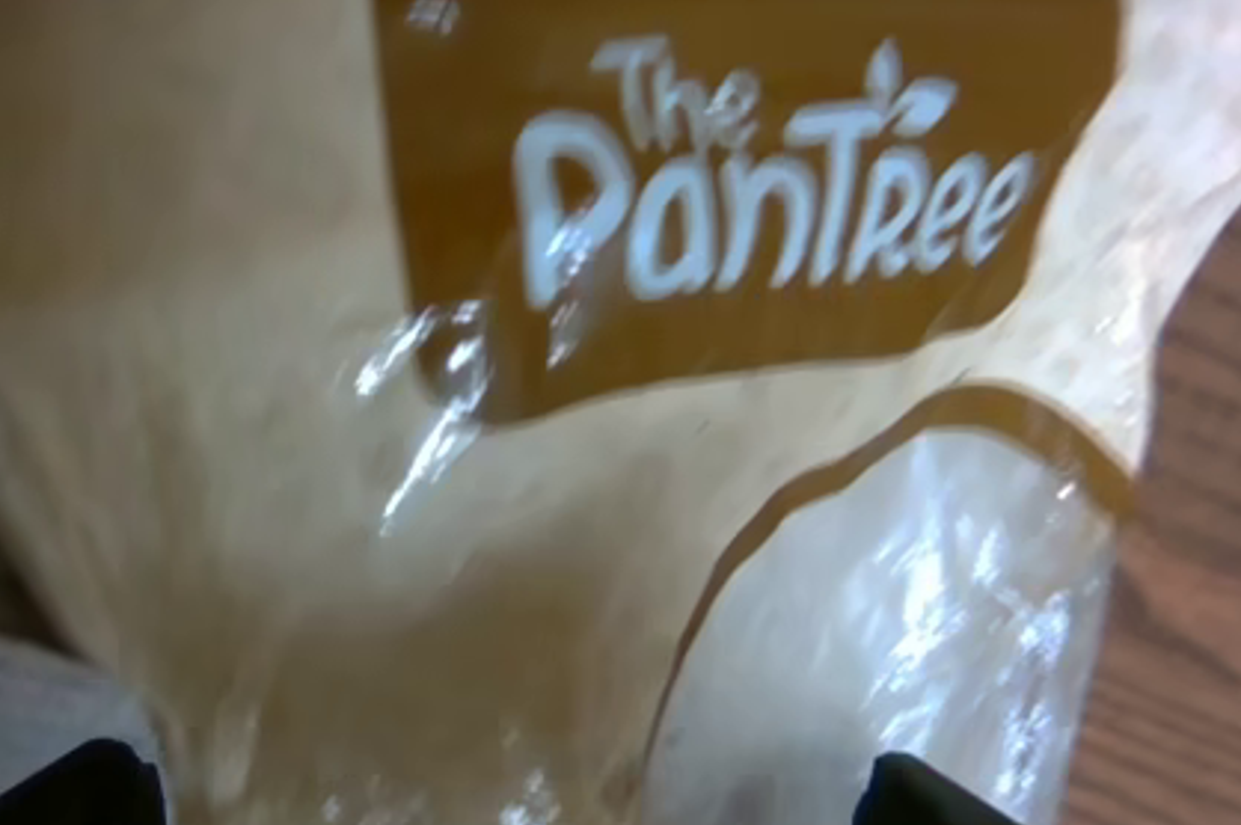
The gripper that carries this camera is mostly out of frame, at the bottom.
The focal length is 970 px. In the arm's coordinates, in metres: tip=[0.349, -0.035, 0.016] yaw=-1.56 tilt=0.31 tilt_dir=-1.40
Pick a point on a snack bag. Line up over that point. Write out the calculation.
Snack bag: pixel (509, 295)
Going straight down, the gripper lands at: (428, 650)
Gap right in the picture ≈ -0.001 m
Gap up in the picture ≈ 0.053 m
Picture right, in the arm's axes = (cos(yaw), sin(yaw)) = (cos(-1.56), sin(-1.56)) = (0.011, -1.000)
Picture up, in the arm's axes = (-sin(yaw), cos(yaw)) = (1.000, 0.011)
Move = gap right * picture right + gap up * picture up = -0.001 * (0.011, -1.000) + 0.053 * (1.000, 0.011) = (0.053, 0.002) m
Goal = tip + move = (0.349, -0.035) + (0.053, 0.002) = (0.402, -0.033) m
Distance to move = sqrt(0.053^2 + 0.002^2) = 0.053 m
Lined up to begin with (within 0.02 m)? 0.053 >= 0.02, so no
